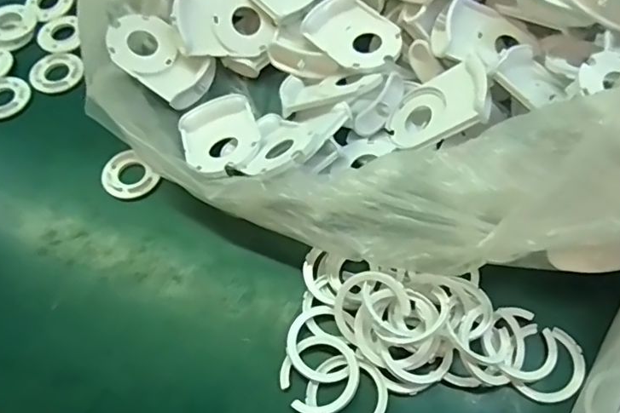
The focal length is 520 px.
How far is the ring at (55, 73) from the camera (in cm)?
45.9
